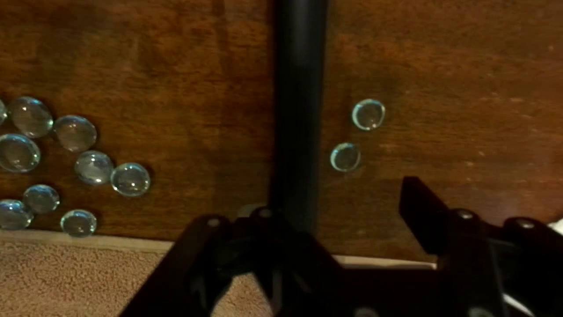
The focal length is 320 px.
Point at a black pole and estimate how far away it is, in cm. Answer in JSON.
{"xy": [300, 14], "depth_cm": 15.3}
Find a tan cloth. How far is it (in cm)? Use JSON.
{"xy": [69, 276], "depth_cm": 20.2}
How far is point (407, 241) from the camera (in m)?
0.248
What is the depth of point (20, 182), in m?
0.176
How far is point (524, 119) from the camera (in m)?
0.217
